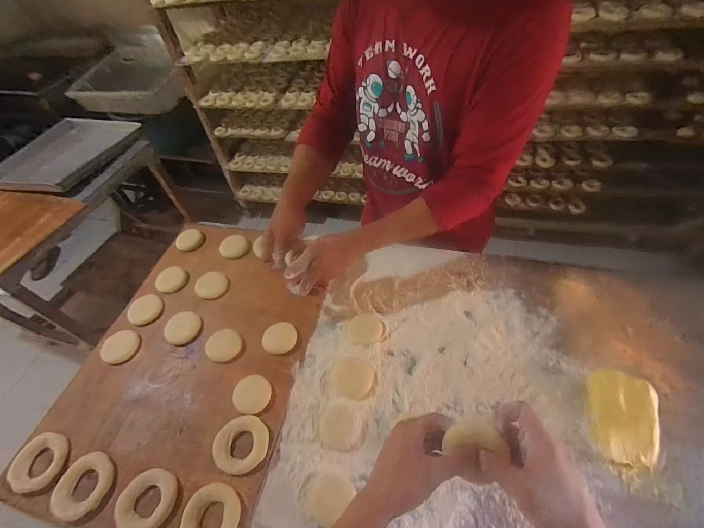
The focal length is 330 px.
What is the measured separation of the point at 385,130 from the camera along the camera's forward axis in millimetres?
694

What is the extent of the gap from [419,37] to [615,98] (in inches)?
43.51

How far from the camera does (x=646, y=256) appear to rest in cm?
176.4

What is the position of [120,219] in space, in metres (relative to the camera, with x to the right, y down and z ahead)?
(-1.360, -0.263, 1.936)

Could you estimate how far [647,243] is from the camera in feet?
5.697

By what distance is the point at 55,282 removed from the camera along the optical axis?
178.0cm

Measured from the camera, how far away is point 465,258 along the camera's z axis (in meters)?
0.715

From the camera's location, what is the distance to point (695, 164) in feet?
4.755

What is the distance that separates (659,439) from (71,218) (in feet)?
5.920

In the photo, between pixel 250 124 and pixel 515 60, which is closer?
pixel 515 60

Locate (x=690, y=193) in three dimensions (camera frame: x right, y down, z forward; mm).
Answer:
(1555, -323, 1517)

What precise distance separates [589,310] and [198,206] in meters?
2.142

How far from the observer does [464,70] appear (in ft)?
1.707

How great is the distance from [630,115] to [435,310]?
1.243 m

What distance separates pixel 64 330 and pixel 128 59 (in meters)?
1.548

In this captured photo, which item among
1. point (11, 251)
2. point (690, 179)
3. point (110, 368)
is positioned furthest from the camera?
point (690, 179)

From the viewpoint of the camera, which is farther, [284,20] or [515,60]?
[284,20]

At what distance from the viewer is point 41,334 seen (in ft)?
5.714

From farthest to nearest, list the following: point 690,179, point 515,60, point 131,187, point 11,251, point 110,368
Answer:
point 131,187 → point 690,179 → point 11,251 → point 110,368 → point 515,60

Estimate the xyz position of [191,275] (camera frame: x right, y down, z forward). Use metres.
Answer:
(-0.366, 0.027, 0.752)

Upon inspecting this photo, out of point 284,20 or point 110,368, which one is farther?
point 284,20

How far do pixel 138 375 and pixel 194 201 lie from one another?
1.713 metres

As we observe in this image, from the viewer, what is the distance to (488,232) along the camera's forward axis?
917 mm
